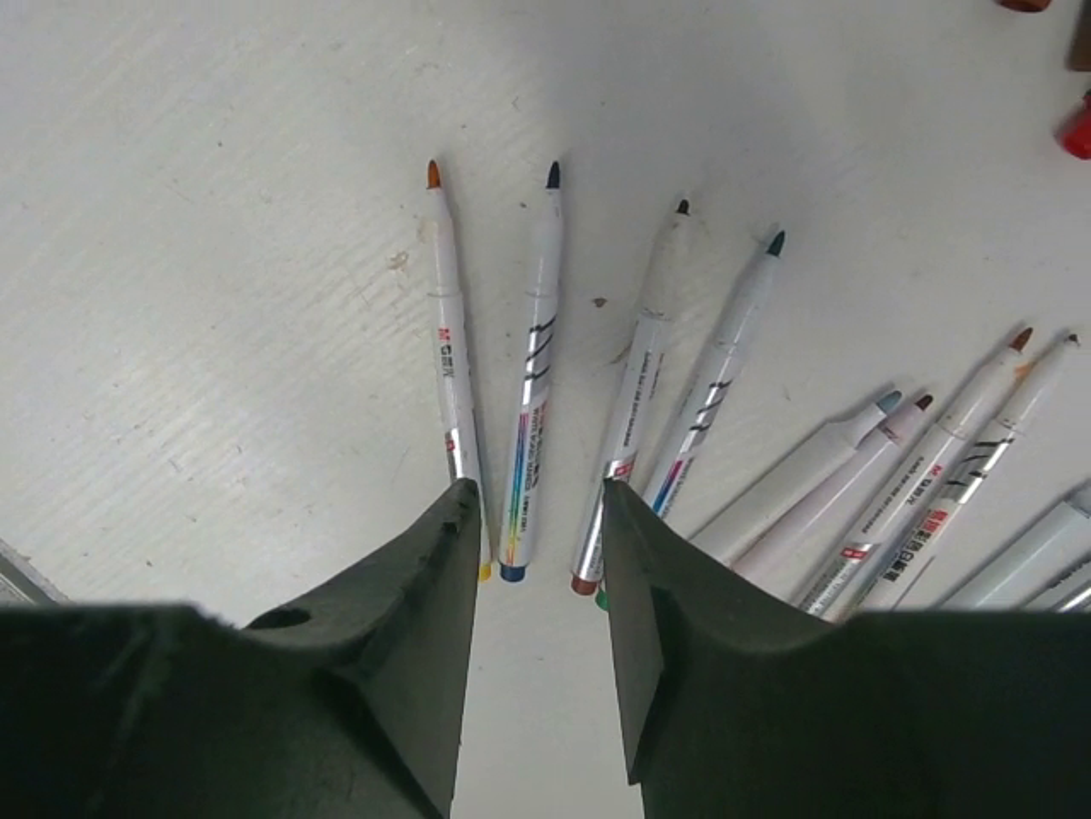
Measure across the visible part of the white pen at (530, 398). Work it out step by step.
Actual span ≈ 13.6 cm
Opposite edges: (513, 581), (554, 162)
Span in the image = sqrt((554 - 513)^2 + (581 - 162)^2) = 421 px
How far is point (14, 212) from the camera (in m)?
0.194
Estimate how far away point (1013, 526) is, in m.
0.219
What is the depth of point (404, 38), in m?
0.171
